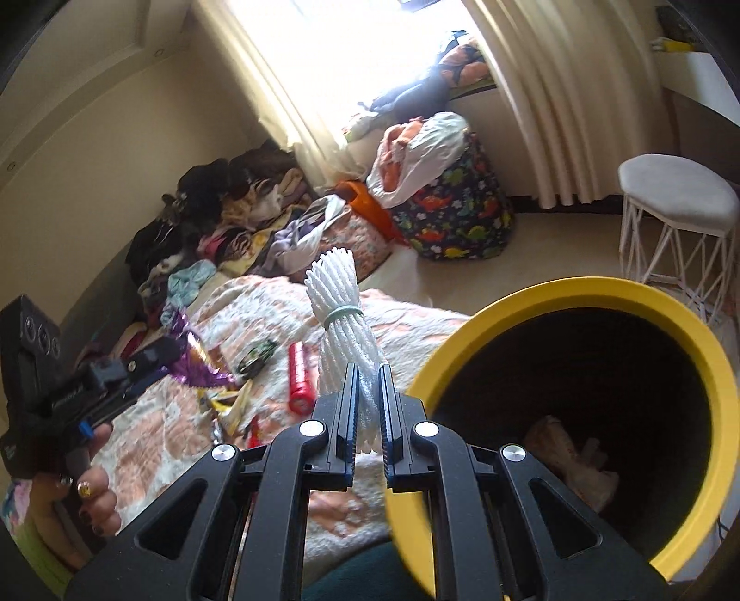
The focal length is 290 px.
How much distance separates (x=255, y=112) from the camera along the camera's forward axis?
1577mm

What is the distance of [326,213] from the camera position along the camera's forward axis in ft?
4.685

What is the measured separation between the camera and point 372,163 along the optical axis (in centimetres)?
162.8

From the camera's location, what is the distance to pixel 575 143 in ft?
2.356

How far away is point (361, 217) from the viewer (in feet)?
5.080

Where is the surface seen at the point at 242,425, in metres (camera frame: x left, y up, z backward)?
(0.159, -0.154, -0.310)

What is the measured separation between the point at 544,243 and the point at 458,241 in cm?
38.2

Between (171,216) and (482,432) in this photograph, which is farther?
(171,216)

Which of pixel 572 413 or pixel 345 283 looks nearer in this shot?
pixel 345 283

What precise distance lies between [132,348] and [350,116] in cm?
214.8

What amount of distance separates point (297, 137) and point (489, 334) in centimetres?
189.8

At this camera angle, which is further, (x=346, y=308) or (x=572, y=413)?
(x=572, y=413)

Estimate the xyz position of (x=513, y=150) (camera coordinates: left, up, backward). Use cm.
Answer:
(-63.7, 67.2, -99.4)

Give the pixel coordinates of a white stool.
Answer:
(675, 203)

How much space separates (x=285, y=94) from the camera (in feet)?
4.329

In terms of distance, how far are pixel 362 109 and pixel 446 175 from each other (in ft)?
3.913

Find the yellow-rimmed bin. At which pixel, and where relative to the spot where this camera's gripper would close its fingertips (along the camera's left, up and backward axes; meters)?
(532, 300), offset (-0.146, 0.039, -0.096)

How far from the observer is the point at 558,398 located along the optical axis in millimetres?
261

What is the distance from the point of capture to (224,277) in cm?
129.9
